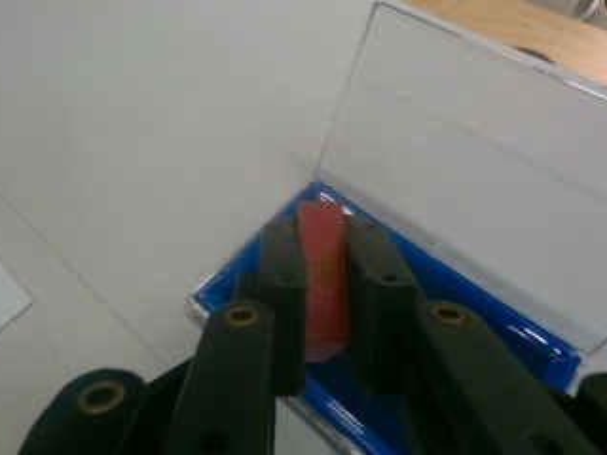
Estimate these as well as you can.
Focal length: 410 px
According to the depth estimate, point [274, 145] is 23.9 centimeters from the camera.
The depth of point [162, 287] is 18.9 centimeters.
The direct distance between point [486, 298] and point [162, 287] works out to 14.2 centimeters.
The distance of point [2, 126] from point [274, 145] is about 16.9 centimeters.
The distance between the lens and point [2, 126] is 24.3 centimeters.
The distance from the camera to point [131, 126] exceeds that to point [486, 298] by 7.2 centimeters.
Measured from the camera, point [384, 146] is 24.0 centimeters away.
